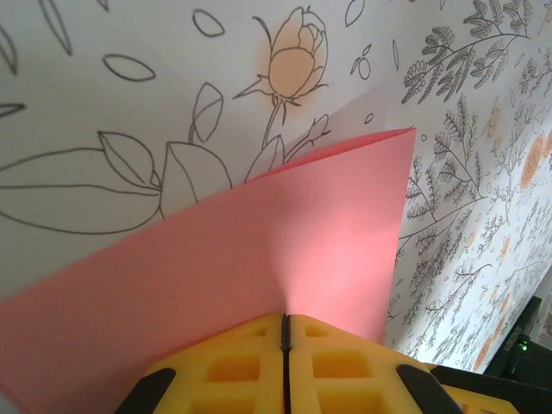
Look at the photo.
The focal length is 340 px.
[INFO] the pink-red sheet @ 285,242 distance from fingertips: 1 inch
